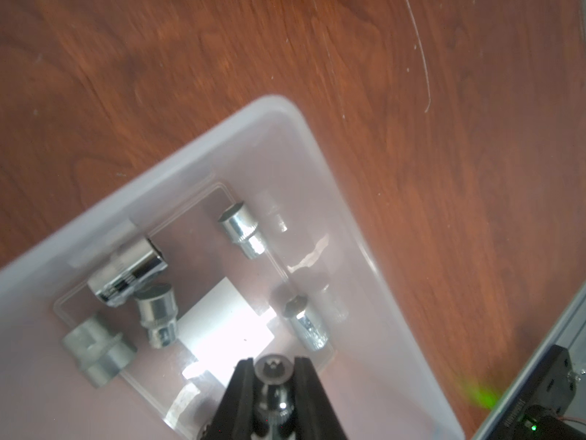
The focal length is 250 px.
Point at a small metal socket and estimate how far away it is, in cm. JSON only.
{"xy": [240, 225], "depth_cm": 12.1}
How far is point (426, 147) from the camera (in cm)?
17.9
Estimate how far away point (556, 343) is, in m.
0.271
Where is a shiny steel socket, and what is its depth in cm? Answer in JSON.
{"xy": [154, 298], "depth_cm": 10.3}
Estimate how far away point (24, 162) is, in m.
0.096
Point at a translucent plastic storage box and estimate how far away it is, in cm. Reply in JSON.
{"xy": [8, 385], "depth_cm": 9.8}
